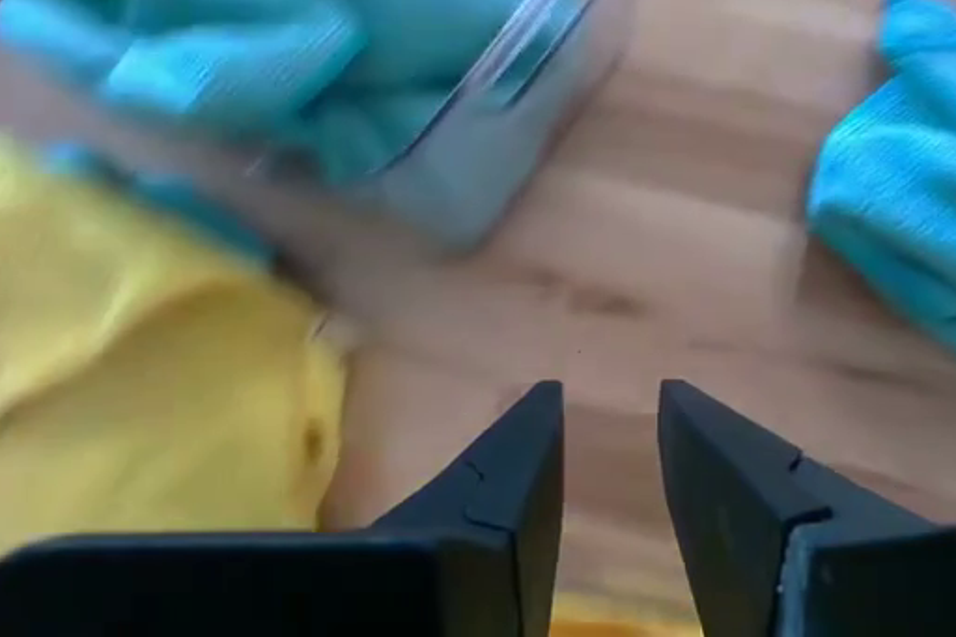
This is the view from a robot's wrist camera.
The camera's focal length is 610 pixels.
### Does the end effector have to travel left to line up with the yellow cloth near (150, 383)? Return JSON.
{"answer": true}

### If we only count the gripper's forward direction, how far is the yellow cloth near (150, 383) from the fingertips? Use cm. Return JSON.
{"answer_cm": 7.8}

